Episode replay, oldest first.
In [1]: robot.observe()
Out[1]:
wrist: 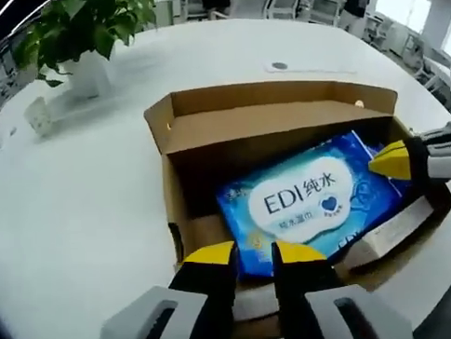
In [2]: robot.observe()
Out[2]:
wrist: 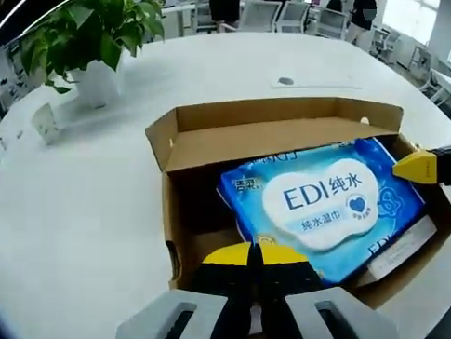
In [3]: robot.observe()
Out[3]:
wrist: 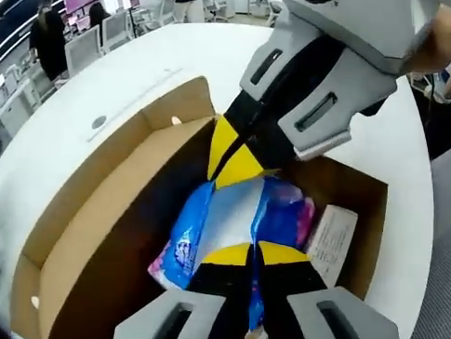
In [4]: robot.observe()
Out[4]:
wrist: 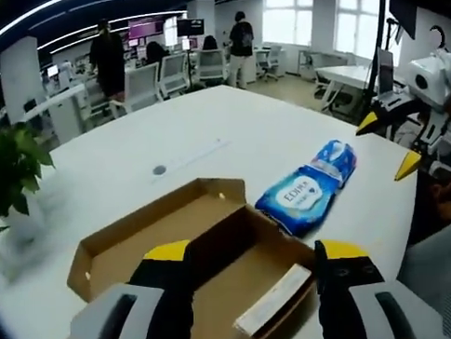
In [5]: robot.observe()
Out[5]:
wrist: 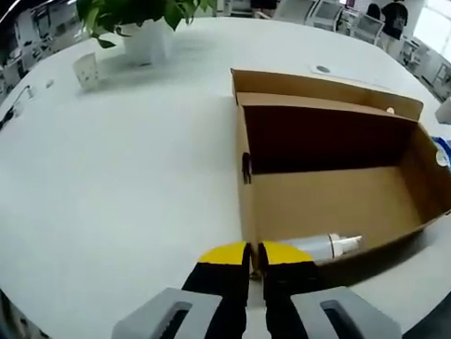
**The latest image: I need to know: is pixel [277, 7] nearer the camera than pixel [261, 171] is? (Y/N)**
N.

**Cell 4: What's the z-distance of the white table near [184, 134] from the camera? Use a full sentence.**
The distance between the camera and the white table near [184, 134] comes out to 68.7 cm.

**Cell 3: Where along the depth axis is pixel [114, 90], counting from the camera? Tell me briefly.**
In camera coordinates, pixel [114, 90] has a depth of 41.8 cm.

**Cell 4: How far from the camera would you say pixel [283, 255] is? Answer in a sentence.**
Judging by eye, pixel [283, 255] is 28.3 cm from the camera.

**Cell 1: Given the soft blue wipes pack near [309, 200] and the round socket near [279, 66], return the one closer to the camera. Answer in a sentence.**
Out of the soft blue wipes pack near [309, 200] and the round socket near [279, 66], closest to the camera is the soft blue wipes pack.

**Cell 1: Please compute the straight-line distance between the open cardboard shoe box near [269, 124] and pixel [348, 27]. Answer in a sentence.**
As the crow flies, the open cardboard shoe box near [269, 124] to pixel [348, 27] is 390.6 cm.

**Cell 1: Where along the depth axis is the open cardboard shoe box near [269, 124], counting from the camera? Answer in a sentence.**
From where the picture was taken, the open cardboard shoe box near [269, 124] is about 19.7 cm away.

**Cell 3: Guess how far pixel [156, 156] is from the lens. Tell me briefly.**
Along the camera's viewing axis, pixel [156, 156] is 16.5 cm out.

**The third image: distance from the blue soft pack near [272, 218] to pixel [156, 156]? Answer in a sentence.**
Pixel [156, 156] lies at a distance from the blue soft pack near [272, 218] of about 10.9 cm.

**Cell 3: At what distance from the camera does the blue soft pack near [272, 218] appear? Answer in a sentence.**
The photo places the blue soft pack near [272, 218] at a depth of 13.0 cm.

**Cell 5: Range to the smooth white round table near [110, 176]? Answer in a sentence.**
The smooth white round table near [110, 176] has a depth from the camera of 24.7 cm.

